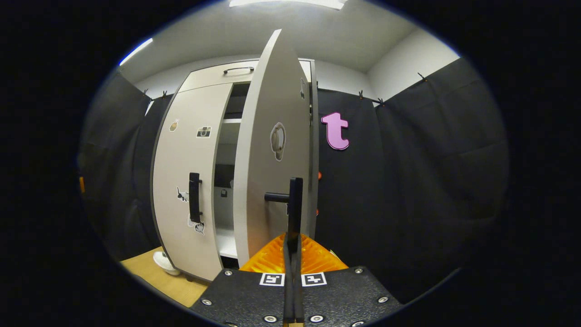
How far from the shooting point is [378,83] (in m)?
1.322

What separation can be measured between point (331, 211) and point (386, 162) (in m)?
0.509

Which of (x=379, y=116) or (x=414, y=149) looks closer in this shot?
(x=414, y=149)

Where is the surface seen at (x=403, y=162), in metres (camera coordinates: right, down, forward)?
(0.656, -0.031, 0.664)

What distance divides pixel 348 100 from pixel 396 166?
24.09 inches

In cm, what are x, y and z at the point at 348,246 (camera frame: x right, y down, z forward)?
(34.3, 54.5, 70.5)

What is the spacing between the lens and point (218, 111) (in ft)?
0.951

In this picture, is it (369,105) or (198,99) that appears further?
(369,105)

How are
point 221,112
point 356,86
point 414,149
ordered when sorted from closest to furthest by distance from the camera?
1. point 221,112
2. point 414,149
3. point 356,86

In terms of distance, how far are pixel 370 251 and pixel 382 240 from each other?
0.125 metres

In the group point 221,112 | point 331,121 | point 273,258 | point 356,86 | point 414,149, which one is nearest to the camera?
point 273,258

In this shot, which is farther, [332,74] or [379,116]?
[332,74]

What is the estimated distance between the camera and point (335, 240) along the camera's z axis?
71.6 centimetres

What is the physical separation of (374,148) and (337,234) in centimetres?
65.0

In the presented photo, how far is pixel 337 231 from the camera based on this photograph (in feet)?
2.388

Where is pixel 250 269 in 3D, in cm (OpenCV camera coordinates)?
(-2.8, 7.9, 7.3)

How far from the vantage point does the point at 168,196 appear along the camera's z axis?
0.789 ft

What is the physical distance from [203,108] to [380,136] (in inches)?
40.74

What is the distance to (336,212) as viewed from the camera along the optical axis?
0.751 metres

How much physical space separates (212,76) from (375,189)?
101.5 centimetres

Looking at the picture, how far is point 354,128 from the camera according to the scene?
0.853 meters

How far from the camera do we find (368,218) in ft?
2.455

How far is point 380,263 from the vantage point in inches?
22.65
